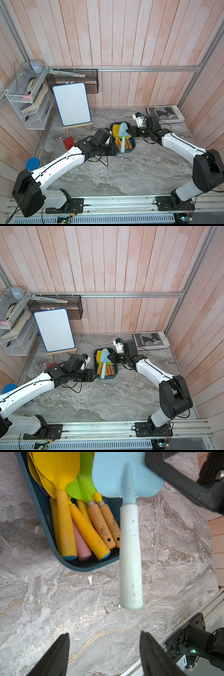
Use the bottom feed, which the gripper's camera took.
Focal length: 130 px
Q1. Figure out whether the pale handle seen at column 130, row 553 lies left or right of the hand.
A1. Right, as far as I can tell.

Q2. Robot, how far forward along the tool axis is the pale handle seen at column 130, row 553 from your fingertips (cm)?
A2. 5cm more.

